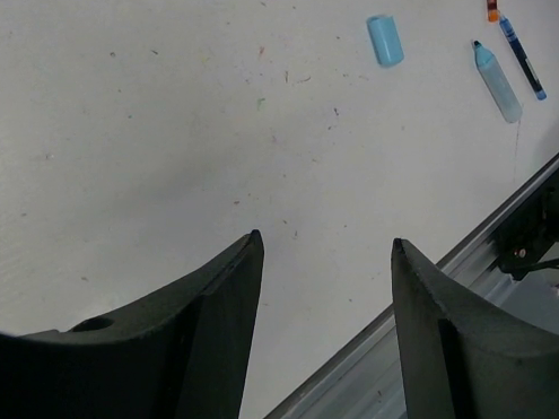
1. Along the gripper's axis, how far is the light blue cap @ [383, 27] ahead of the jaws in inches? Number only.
10.9
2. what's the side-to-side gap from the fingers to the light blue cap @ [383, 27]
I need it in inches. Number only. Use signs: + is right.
+1.4
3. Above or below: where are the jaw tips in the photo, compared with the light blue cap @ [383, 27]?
Below.
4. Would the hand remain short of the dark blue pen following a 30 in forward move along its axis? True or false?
False.
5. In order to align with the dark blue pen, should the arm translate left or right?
right
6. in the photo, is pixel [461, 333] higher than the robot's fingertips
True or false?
False.
